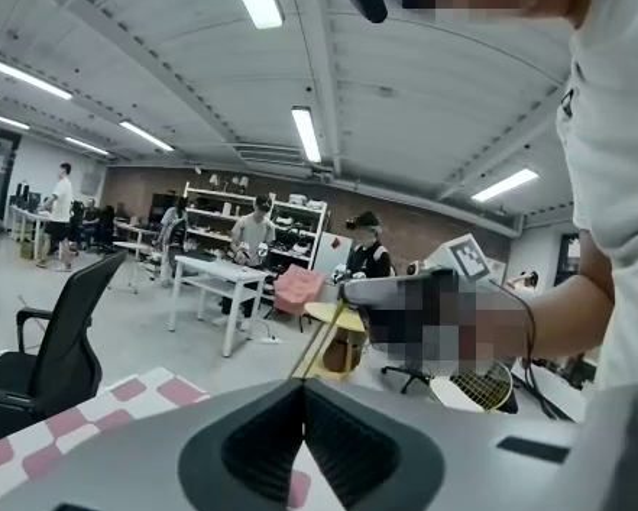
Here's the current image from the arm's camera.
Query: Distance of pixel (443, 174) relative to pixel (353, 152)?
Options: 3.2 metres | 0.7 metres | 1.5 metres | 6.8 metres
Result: 1.5 metres
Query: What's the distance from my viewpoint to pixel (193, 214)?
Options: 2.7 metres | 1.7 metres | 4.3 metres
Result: 4.3 metres
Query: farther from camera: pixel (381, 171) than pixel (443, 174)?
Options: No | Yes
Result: Yes
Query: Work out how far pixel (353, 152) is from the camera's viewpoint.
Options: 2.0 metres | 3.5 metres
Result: 3.5 metres
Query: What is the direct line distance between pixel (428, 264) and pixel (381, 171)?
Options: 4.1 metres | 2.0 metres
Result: 4.1 metres
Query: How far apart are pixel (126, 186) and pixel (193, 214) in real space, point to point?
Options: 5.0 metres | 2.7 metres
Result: 2.7 metres
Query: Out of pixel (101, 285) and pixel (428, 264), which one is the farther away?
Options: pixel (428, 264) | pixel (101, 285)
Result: pixel (101, 285)
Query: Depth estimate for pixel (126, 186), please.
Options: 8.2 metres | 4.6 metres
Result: 4.6 metres
